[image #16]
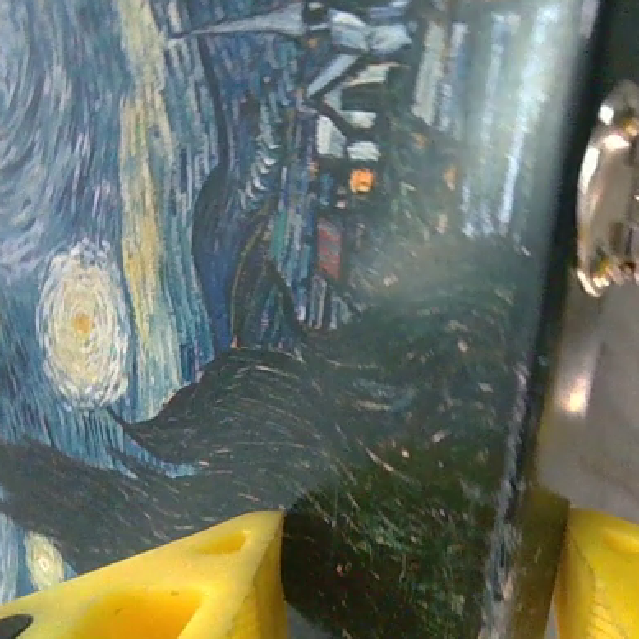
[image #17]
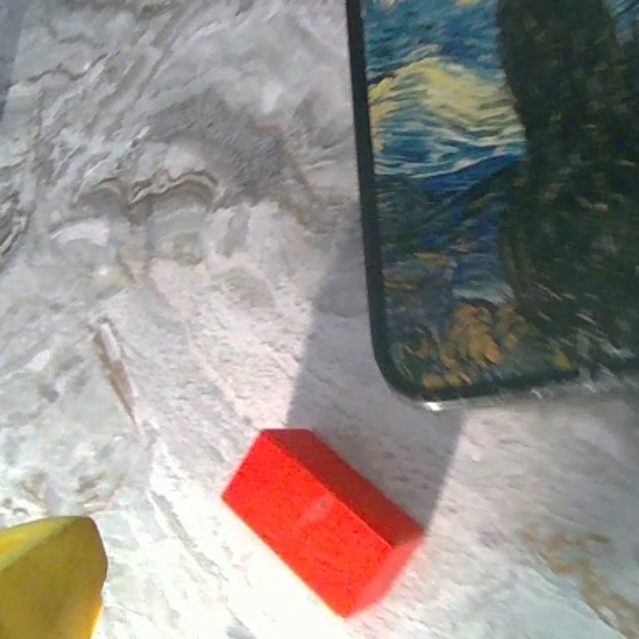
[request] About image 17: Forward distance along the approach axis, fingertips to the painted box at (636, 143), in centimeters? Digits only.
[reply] 6.3
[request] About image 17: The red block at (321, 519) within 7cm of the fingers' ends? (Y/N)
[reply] N
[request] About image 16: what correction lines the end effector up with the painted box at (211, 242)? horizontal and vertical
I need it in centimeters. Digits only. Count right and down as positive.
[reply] -3.2, -3.9
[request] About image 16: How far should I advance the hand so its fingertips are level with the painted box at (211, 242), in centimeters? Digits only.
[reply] 2.1
